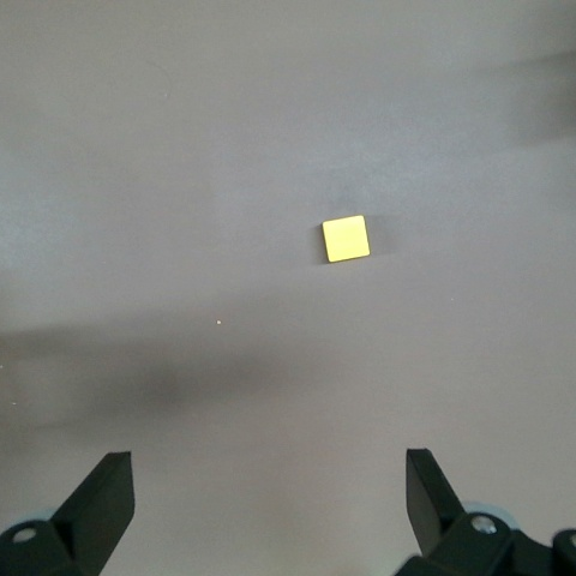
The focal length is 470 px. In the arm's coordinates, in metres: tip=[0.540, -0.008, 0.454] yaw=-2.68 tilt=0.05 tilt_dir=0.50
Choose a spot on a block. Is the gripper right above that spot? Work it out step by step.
Block: pixel (346, 238)
Going straight down, the gripper lands at: (305, 294)
Offset right in the image: about 0.052 m
Offset up in the image: about 0.073 m
Image right, in the arm's axes = (cos(yaw), sin(yaw)) = (cos(-2.68), sin(-2.68)) = (-0.895, -0.445)
Image up, in the arm's axes = (-sin(yaw), cos(yaw)) = (0.445, -0.895)
Move = offset right * image right + offset up * image up = 0.052 * (-0.895, -0.445) + 0.073 * (0.445, -0.895) = (-0.014, -0.088) m
New position = tip + move = (0.540, -0.008) + (-0.014, -0.088) = (0.526, -0.096) m
Length of the move = sqrt((-0.014)^2 + (-0.088)^2) = 0.089 m
Lined up (within 0.02 m)? 0.089 >= 0.02, so no
